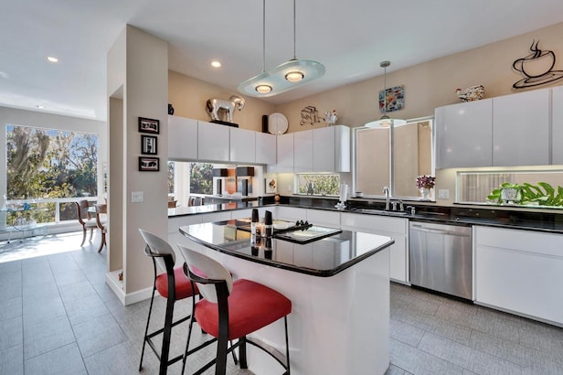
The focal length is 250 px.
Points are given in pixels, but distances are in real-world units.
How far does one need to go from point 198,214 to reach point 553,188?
4.24m

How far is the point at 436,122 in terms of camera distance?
3.19m

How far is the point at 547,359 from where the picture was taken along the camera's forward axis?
6.14 ft

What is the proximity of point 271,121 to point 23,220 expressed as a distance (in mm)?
5762

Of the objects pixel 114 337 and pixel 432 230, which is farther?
pixel 432 230

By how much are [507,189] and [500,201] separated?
0.56ft

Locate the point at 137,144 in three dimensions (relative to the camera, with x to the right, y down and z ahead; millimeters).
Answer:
(-1620, -479, 2799)

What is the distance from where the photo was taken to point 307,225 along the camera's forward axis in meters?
2.09

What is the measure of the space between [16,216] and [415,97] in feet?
28.1

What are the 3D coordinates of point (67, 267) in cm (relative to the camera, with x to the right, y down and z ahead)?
(-332, 124, 388)

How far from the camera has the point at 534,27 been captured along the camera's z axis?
268 cm

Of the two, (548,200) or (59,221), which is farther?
(59,221)

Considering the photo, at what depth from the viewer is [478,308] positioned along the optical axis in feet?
8.54

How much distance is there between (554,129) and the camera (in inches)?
96.6

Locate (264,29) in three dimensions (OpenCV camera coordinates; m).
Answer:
(-0.19, -1.76, 2.75)

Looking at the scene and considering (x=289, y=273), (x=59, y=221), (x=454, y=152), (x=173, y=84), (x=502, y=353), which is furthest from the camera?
(x=59, y=221)

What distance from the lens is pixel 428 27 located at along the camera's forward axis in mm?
2681

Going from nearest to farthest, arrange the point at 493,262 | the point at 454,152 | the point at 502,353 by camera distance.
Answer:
the point at 502,353 < the point at 493,262 < the point at 454,152

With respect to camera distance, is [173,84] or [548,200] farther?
[173,84]

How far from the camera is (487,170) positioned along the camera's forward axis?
3.07m

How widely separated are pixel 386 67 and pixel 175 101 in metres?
3.23

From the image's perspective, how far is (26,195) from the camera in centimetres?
588

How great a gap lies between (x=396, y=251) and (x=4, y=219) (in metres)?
7.46
